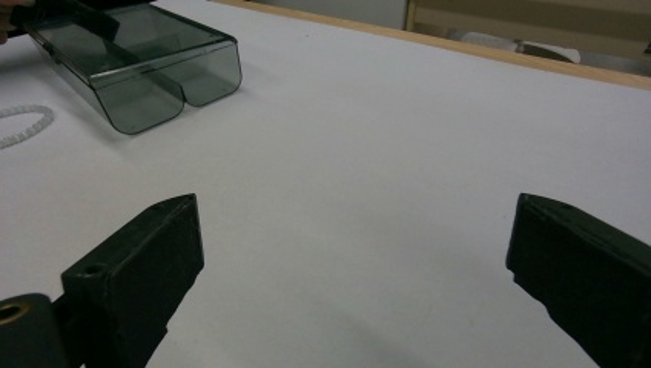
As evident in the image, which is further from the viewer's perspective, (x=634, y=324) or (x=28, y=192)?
(x=28, y=192)

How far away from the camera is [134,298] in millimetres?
63

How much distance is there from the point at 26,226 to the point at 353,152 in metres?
0.21

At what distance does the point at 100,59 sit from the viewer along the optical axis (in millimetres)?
262

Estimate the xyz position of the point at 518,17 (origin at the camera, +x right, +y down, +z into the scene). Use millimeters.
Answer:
(695, -599, 1191)

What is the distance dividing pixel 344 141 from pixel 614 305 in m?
0.20

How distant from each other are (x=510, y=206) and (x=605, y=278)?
0.481 ft

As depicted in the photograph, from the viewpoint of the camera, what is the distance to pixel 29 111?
29.8 cm

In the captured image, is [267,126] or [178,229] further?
[267,126]

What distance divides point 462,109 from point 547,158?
0.08m

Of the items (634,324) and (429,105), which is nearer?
(634,324)

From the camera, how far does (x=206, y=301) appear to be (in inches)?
6.25

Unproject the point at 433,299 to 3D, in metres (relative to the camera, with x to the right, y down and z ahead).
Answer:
(0.052, 0.055, 0.159)

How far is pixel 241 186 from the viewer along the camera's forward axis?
220mm

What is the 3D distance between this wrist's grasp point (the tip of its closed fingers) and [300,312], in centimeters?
7.1

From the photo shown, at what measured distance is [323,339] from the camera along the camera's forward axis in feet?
0.48

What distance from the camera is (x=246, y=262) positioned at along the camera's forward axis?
0.17 meters

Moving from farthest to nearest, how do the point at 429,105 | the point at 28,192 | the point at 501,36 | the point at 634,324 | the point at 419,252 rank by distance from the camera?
the point at 501,36
the point at 429,105
the point at 28,192
the point at 419,252
the point at 634,324

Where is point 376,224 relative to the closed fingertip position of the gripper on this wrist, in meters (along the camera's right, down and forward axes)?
(0.021, 0.017, 0.081)

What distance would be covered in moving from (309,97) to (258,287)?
0.20 meters

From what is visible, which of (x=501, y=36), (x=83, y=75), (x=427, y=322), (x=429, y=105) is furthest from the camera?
(x=501, y=36)

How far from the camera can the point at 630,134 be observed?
255mm

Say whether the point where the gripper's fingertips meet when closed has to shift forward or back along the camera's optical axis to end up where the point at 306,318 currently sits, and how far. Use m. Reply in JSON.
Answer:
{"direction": "forward", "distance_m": 0.041}

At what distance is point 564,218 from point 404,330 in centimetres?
9.3

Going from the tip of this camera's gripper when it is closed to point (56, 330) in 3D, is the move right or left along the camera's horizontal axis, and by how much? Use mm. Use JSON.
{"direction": "left", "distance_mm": 51}

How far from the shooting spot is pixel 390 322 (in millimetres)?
151

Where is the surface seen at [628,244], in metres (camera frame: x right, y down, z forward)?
(0.062, 0.012, 0.068)
